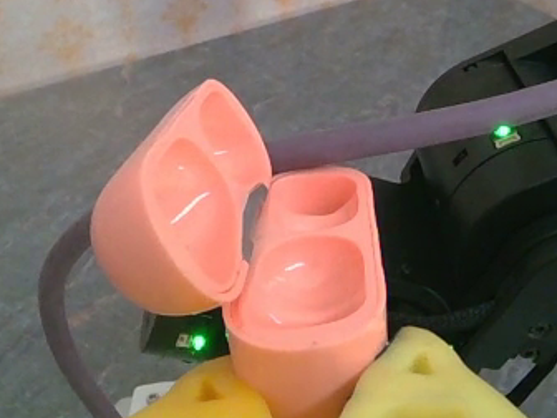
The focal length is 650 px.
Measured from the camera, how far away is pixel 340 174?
11.8cm

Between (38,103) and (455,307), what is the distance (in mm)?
567

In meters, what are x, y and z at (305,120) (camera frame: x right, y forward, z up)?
(0.028, 0.654, 0.090)

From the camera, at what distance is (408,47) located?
0.78 meters

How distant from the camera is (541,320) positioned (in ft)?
0.59

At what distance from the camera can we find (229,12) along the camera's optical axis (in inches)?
30.96

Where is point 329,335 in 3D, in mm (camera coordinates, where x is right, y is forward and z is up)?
(6, 77, -15)

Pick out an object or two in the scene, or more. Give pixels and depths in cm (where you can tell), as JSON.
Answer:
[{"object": "purple cable", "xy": [481, 118]}, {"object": "coral-pink charging case", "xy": [300, 299], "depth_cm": 8.8}]

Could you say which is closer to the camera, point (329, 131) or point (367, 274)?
point (367, 274)

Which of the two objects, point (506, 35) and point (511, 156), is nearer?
point (511, 156)

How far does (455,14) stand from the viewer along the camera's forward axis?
853mm

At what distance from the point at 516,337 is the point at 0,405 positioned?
34.2cm

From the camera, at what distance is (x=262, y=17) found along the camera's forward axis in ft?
2.69

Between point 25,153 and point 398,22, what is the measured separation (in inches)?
19.17

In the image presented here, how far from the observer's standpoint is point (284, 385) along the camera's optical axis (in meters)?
0.08

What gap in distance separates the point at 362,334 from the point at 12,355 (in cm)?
41.8

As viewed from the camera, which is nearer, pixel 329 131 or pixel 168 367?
pixel 329 131

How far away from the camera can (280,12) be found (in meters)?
0.83
